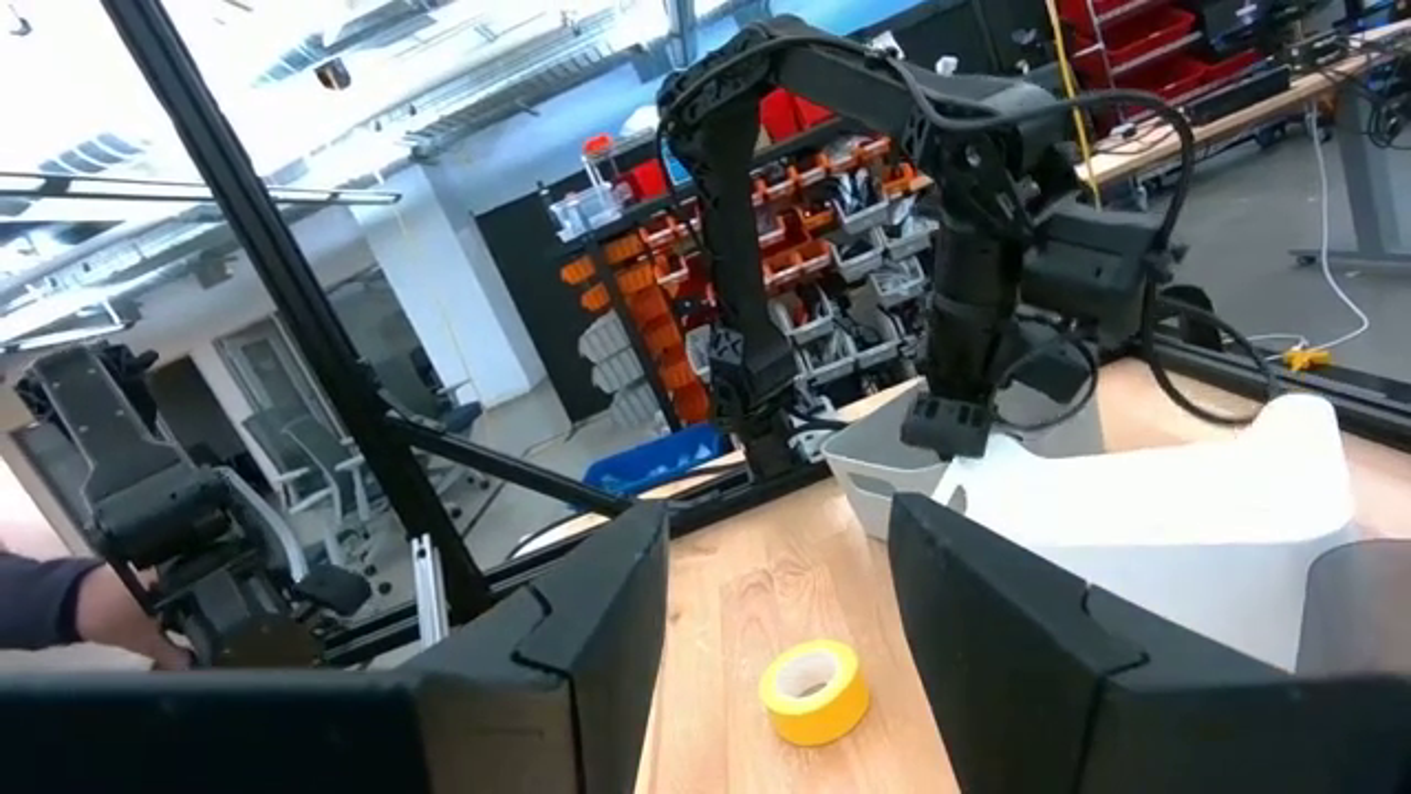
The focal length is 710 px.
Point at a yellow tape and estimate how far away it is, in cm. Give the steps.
Location: (810, 684)
Edge pixels: (799, 645), (829, 741)
Apparent span = √((829 - 799)² + (741 - 645)²) = 101 px
Actual span ≈ 6.2 cm
Depth = focal length · actual span / apparent span = 710 · 6.2 / 101 = 43.6 cm
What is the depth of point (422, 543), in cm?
72.9
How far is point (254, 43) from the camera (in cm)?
361.4
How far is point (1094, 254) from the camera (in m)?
0.414
